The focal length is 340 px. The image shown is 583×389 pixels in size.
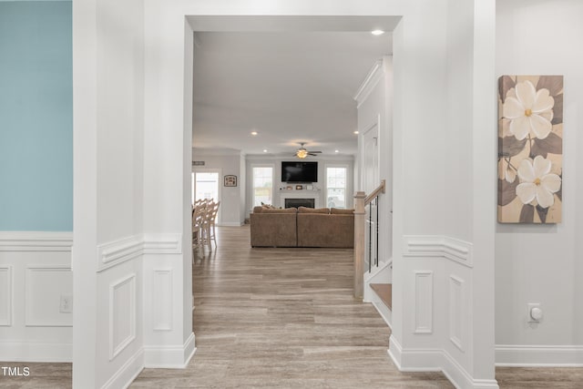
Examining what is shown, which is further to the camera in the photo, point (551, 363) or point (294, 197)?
point (294, 197)

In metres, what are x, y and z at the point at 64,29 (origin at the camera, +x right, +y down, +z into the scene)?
(-1.65, -1.20, 2.49)

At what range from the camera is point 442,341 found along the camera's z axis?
2.37 meters

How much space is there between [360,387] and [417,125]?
5.79ft

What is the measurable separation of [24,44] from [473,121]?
311 centimetres

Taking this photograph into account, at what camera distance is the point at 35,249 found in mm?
2475

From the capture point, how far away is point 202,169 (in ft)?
41.4

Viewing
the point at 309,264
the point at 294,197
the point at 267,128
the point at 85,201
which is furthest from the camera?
the point at 294,197

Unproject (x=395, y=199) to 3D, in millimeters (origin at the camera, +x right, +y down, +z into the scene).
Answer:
(758, 40, 2482)

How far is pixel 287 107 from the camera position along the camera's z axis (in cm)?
632

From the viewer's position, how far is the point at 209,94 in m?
5.50

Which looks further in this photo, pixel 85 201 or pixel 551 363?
pixel 551 363

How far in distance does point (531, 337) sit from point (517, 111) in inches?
62.5

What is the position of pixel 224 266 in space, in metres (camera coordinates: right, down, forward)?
(-1.13, 1.21, 5.75)

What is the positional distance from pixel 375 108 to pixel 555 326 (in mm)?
3059

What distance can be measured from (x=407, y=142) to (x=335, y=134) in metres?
6.77

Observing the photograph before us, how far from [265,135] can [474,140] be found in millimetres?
7515

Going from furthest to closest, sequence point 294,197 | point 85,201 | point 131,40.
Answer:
point 294,197 > point 131,40 > point 85,201

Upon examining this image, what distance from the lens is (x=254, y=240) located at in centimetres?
777

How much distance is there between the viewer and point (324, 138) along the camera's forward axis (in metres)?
9.73

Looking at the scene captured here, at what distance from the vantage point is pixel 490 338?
6.59 feet

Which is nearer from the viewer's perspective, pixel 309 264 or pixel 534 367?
pixel 534 367

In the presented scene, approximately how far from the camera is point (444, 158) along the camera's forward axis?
2.38 meters
